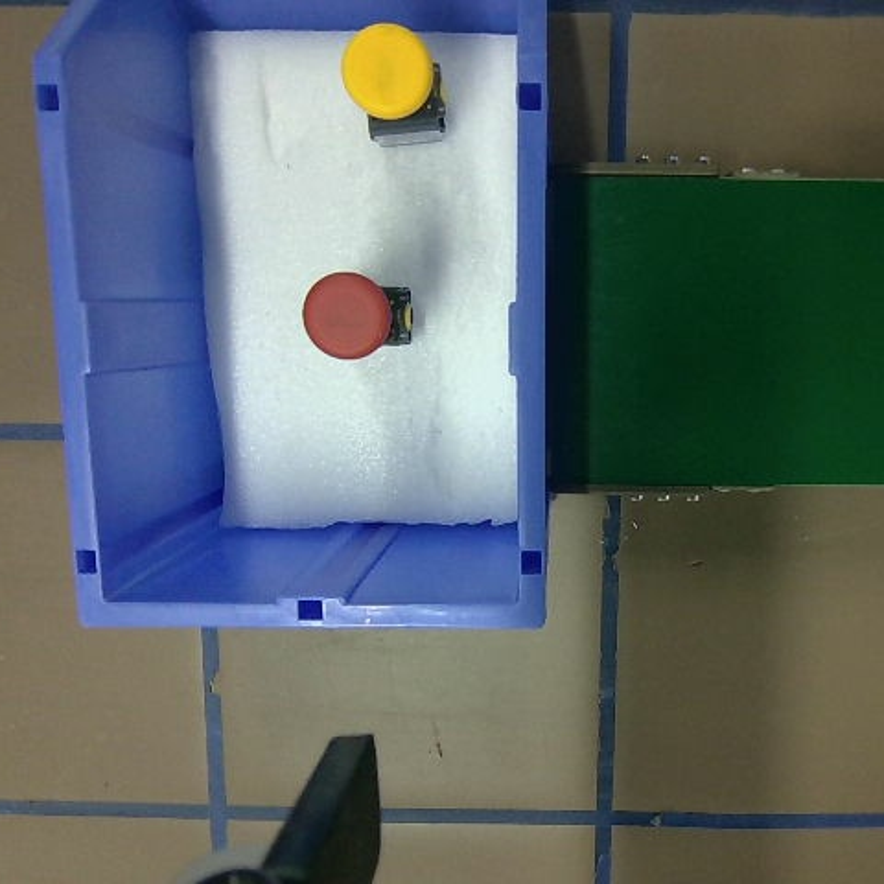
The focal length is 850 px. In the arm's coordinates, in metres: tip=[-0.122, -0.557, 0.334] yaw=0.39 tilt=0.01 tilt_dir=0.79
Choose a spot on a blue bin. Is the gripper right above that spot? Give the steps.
Blue bin: pixel (157, 557)
Going straight down, the gripper lands at: (589, 501)
Gap right in the image ~ -0.207 m
Gap up in the image ~ -0.020 m
Image right, in the arm's axes = (cos(yaw), sin(yaw)) = (cos(0.39), sin(0.39)) = (0.925, 0.380)
Image up, in the arm's axes = (-sin(yaw), cos(yaw)) = (-0.380, 0.925)
Move = gap right * image right + gap up * image up = -0.207 * (0.925, 0.380) + (-0.020) * (-0.380, 0.925) = (-0.184, -0.097) m
Goal = tip + move = (-0.122, -0.557) + (-0.184, -0.097) = (-0.306, -0.654) m
Length of the move = sqrt((-0.184)**2 + (-0.097)**2) = 0.208 m
Lined up (within 0.02 m)? 0.208 >= 0.02, so no
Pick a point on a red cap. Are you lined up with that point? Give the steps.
Red cap: pixel (345, 312)
Going straight down, the gripper lands at: (589, 501)
Gap right in the image ~ -0.106 m
Gap up in the image ~ 0.093 m
Image right, in the arm's axes = (cos(yaw), sin(yaw)) = (cos(0.39), sin(0.39)) = (0.925, 0.380)
Image up, in the arm's axes = (-sin(yaw), cos(yaw)) = (-0.380, 0.925)
Move = gap right * image right + gap up * image up = -0.106 * (0.925, 0.380) + 0.093 * (-0.380, 0.925) = (-0.133, 0.046) m
Goal = tip + move = (-0.122, -0.557) + (-0.133, 0.046) = (-0.255, -0.511) m
Length of the move = sqrt((-0.133)**2 + 0.046**2) = 0.141 m
Lined up (within 0.02 m)? 0.141 >= 0.02, so no
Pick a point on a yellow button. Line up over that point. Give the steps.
Yellow button: pixel (385, 59)
Going straight down, the gripper lands at: (589, 501)
Gap right in the image ~ -0.084 m
Gap up in the image ~ 0.199 m
Image right, in the arm's axes = (cos(yaw), sin(yaw)) = (cos(0.39), sin(0.39)) = (0.925, 0.380)
Image up, in the arm's axes = (-sin(yaw), cos(yaw)) = (-0.380, 0.925)
Move = gap right * image right + gap up * image up = -0.084 * (0.925, 0.380) + 0.199 * (-0.380, 0.925) = (-0.153, 0.152) m
Goal = tip + move = (-0.122, -0.557) + (-0.153, 0.152) = (-0.275, -0.405) m
Length of the move = sqrt((-0.153)**2 + 0.152**2) = 0.216 m
Lined up already (within 0.02 m)? 0.216 >= 0.02, so no
